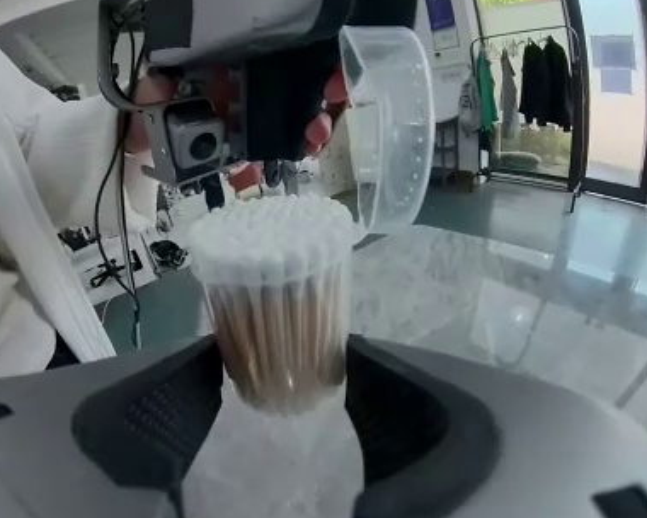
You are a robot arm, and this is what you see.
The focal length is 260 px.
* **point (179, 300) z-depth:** 6 feet
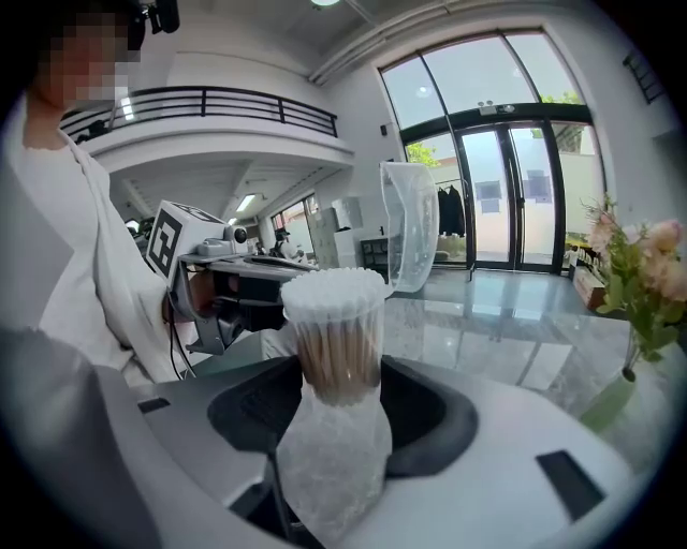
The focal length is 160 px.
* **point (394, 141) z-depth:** 7 feet
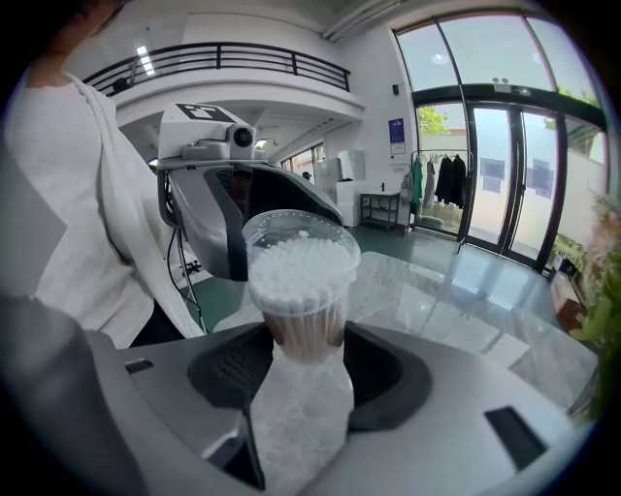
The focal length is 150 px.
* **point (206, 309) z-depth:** 5 feet
